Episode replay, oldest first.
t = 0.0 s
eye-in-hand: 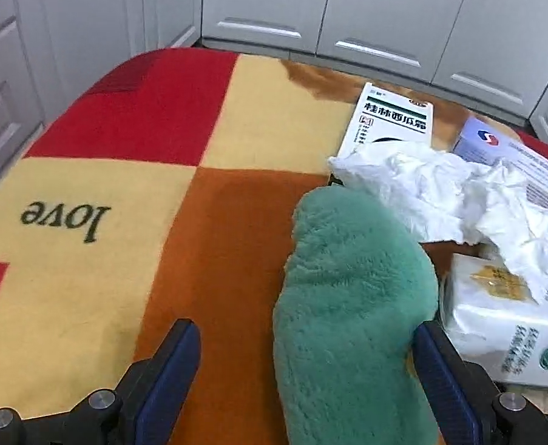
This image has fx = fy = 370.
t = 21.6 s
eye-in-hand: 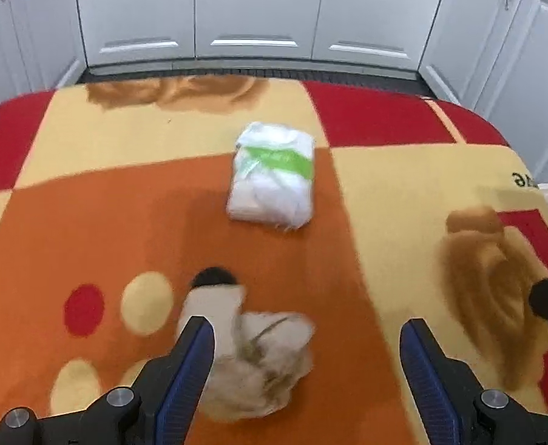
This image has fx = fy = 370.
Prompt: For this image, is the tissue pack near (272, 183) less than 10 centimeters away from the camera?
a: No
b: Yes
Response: a

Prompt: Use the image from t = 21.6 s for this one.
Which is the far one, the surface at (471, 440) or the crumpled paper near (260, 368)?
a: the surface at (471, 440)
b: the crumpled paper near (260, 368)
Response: b

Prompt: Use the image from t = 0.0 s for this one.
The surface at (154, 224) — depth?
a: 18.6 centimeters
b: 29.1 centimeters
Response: a

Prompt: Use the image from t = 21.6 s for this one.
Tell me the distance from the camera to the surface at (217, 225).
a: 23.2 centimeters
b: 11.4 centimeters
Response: a

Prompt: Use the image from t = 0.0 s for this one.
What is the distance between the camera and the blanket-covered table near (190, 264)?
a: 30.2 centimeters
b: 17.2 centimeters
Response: b

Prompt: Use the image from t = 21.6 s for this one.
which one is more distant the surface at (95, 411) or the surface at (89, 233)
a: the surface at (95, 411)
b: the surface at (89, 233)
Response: b

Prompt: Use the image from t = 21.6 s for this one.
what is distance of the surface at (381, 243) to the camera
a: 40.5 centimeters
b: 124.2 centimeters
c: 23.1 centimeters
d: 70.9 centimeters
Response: c

